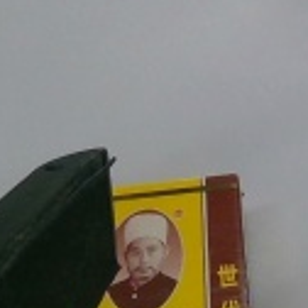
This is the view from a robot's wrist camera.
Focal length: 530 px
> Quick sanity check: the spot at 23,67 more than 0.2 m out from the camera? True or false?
true
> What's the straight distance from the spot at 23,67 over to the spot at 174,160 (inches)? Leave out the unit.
3.7
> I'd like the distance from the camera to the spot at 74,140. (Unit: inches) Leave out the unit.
8.8
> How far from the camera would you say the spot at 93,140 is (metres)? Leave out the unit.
0.220
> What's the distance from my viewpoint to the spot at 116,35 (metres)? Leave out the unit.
0.260
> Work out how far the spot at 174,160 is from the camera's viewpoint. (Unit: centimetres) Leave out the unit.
20.6
